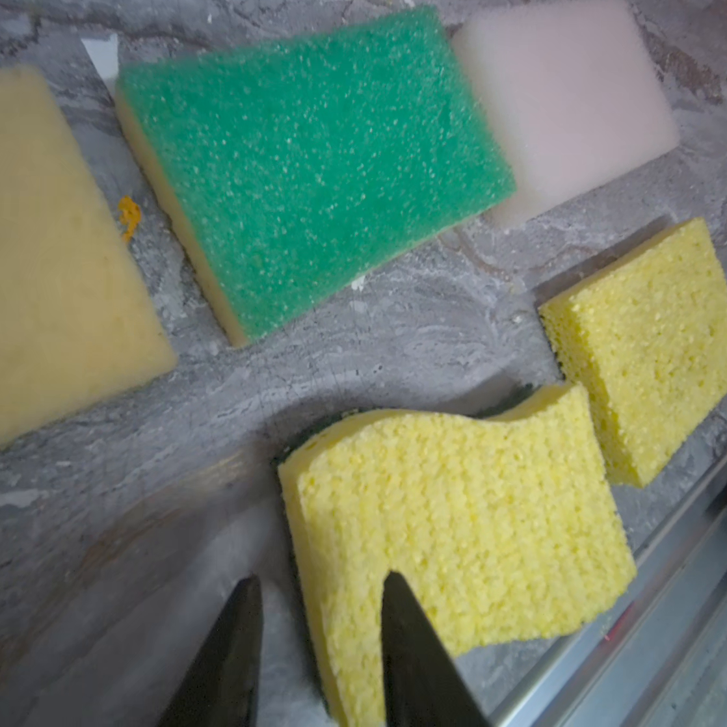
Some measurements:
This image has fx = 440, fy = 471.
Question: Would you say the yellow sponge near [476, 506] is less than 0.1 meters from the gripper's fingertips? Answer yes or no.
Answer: Yes

